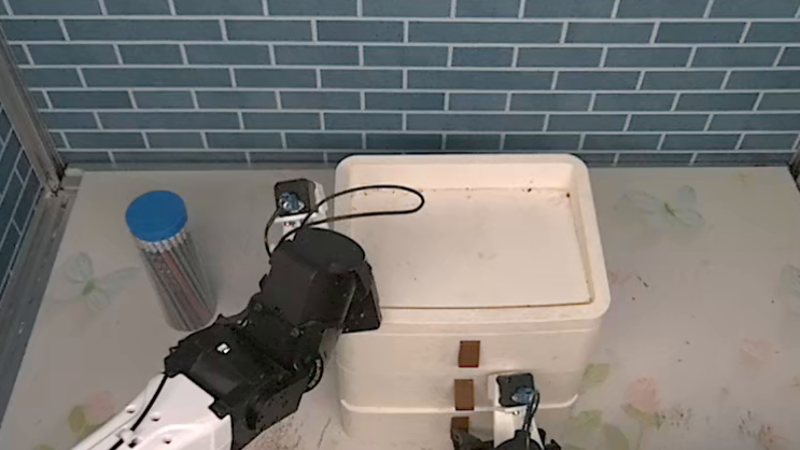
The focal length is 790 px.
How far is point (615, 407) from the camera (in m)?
0.98
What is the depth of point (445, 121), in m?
1.21
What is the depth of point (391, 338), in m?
0.77
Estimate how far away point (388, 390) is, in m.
0.86
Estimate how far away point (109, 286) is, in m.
1.10
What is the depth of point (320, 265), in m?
0.57
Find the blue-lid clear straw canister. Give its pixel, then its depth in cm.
(158, 218), 90.3 cm
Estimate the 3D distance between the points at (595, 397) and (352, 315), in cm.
41.9
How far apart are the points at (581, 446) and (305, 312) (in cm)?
49.7
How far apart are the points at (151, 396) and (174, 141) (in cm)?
77.9
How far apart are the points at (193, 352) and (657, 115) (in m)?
0.88
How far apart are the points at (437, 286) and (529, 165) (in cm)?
17.4
